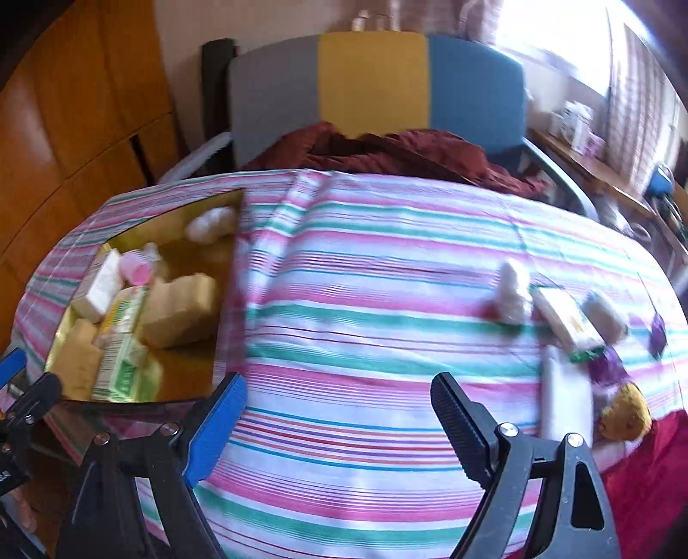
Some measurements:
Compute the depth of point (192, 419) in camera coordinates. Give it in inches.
2.9in
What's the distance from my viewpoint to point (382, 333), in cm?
22.5cm
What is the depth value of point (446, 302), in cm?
24.4cm
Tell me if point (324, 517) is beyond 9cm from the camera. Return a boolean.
True
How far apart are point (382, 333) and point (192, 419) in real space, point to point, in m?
0.175m
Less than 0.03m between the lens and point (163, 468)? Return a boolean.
False
